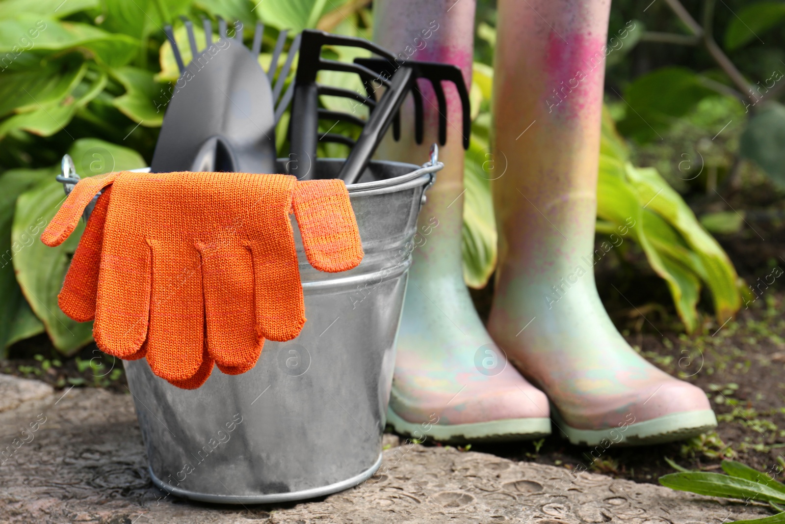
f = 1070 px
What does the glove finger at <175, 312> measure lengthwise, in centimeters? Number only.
8.7
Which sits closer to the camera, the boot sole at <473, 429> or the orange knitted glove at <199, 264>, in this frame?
orange knitted glove
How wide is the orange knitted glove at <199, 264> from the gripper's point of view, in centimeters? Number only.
13.1
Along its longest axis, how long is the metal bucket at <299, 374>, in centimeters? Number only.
28.8
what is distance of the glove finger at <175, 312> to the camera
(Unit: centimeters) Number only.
68.5
